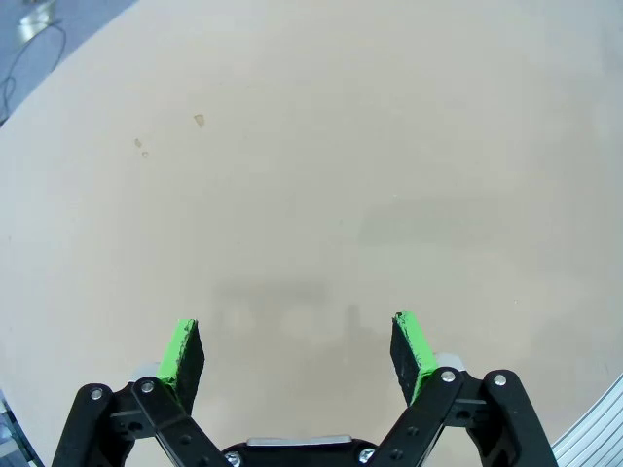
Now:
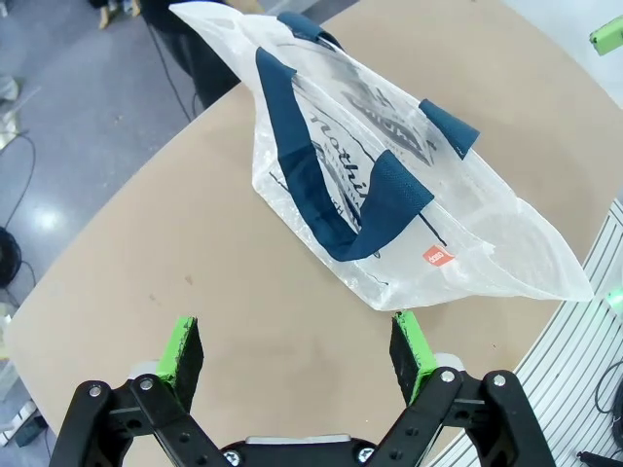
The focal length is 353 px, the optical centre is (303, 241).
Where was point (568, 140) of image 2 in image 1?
out of view
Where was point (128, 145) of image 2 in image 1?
hidden
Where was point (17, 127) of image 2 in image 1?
[49, 18]
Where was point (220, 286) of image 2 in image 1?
[251, 123]
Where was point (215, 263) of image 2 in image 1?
[251, 89]
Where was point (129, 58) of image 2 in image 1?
out of view
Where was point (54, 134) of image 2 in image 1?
[86, 22]
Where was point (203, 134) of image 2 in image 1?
out of view
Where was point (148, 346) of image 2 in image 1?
[115, 209]
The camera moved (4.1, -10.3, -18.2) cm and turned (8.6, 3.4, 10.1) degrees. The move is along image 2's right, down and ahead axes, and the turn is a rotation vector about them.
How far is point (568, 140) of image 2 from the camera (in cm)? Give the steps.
In image 1: out of view, so can't triangulate
Depth ~ 50.0 cm
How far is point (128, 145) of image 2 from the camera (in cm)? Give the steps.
In image 1: hidden, so can't triangulate
Depth ~ 147.7 cm
